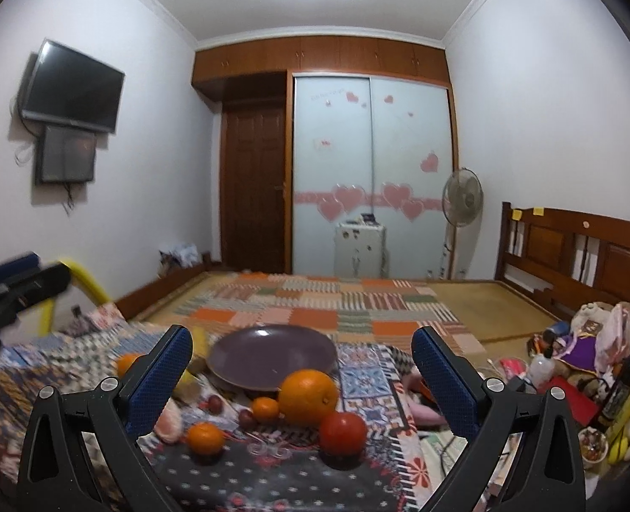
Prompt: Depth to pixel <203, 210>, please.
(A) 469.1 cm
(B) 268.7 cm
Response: B

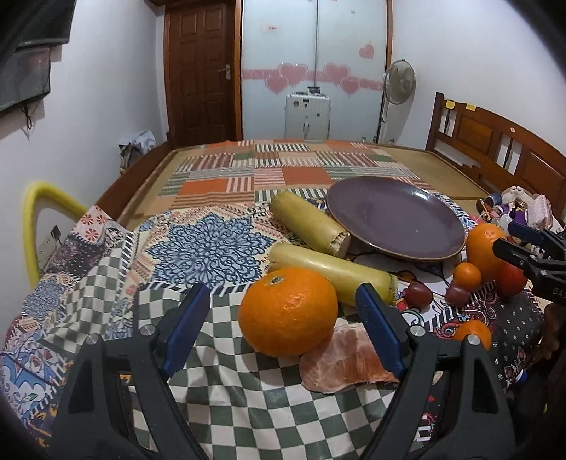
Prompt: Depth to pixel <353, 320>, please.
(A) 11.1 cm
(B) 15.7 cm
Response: B

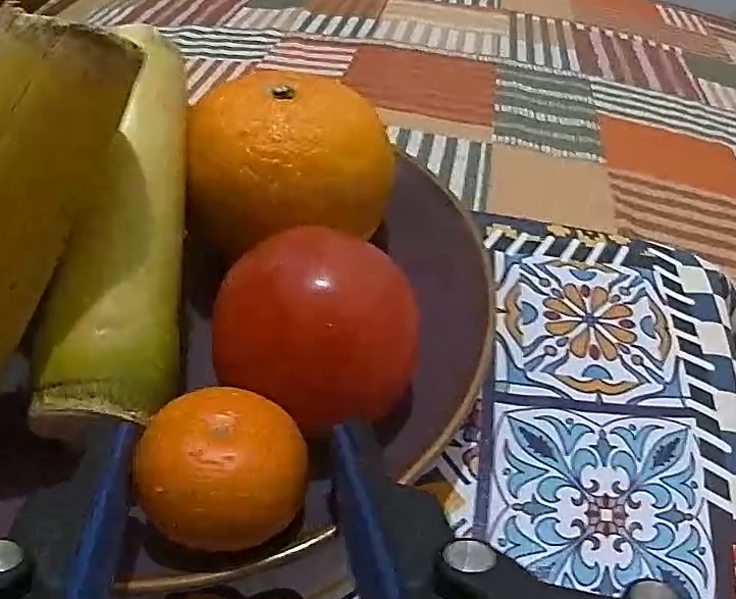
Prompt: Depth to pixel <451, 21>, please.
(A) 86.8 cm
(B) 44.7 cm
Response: A

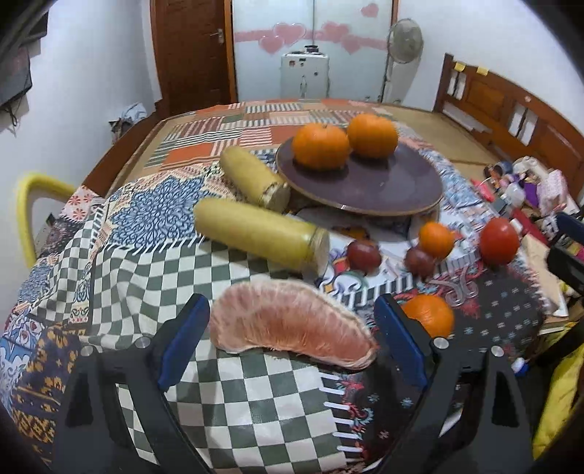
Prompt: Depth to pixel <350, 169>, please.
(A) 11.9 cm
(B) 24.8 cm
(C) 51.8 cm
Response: B

